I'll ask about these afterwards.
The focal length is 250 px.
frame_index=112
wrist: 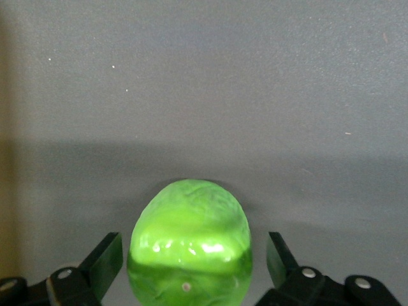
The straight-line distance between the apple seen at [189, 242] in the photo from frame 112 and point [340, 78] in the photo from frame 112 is 14 cm.
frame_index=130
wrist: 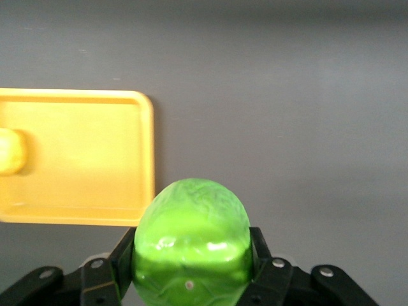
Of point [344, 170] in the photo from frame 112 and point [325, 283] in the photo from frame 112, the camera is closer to point [325, 283] in the photo from frame 112.
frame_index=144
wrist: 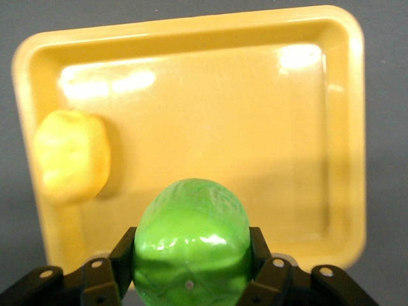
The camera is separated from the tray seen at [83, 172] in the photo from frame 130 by 50 cm.
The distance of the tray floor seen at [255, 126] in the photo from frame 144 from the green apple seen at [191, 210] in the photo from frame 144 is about 17 cm.
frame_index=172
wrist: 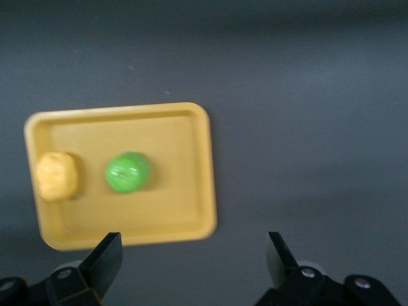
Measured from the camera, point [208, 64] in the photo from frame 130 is 46 cm away.
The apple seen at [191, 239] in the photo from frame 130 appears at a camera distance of 12 cm.
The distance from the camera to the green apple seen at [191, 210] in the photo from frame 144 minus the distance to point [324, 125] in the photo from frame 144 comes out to -14 cm.
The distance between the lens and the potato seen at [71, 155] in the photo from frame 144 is 23 cm.
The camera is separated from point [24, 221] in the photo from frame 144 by 29 cm.
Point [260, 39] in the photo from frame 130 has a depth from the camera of 45 cm.
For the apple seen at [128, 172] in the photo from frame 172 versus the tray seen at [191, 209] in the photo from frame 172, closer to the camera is the apple.
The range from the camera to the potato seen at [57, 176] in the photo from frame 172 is 44 cm.
